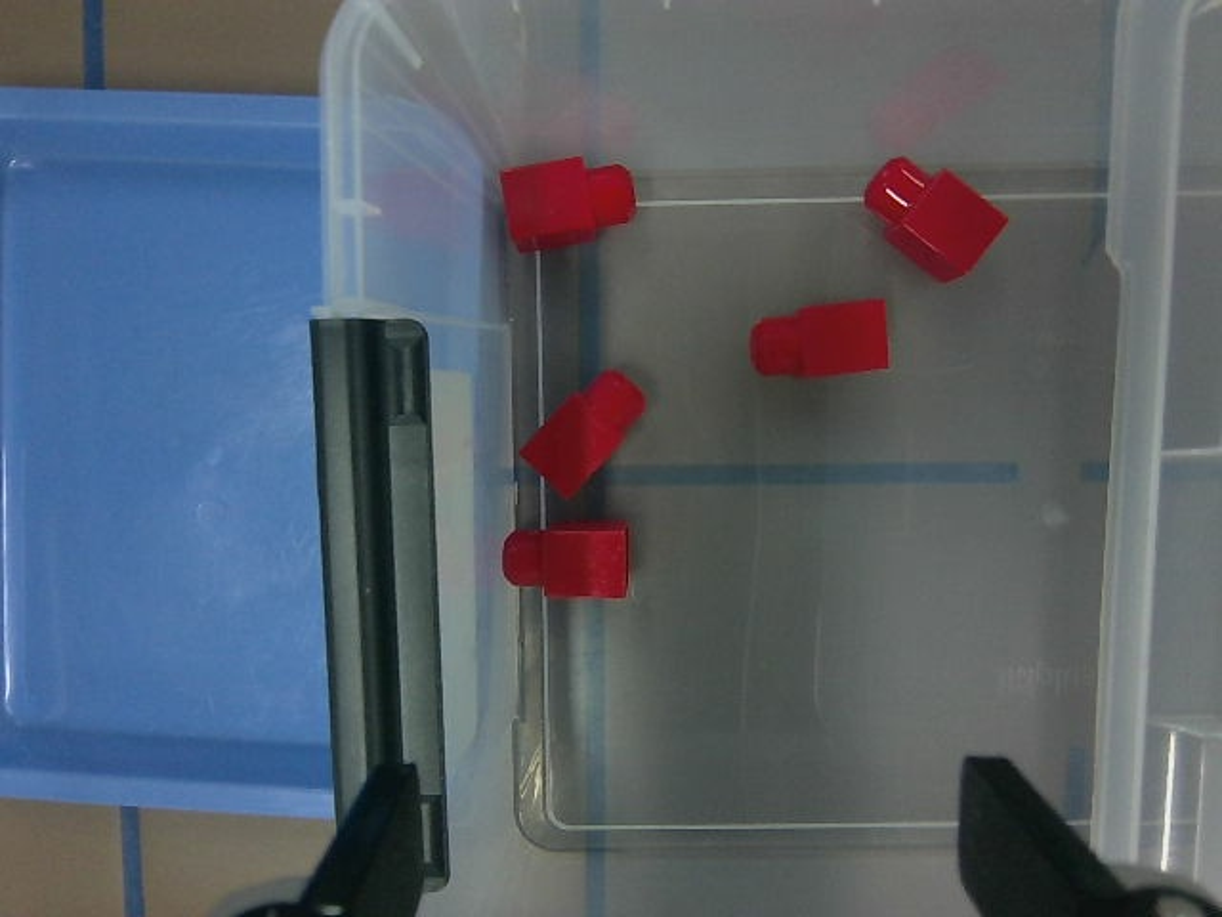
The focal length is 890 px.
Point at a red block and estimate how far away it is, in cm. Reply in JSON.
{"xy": [940, 220], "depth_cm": 38.2}
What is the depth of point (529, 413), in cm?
42.6
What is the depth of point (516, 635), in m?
0.43
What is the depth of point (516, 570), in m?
0.40
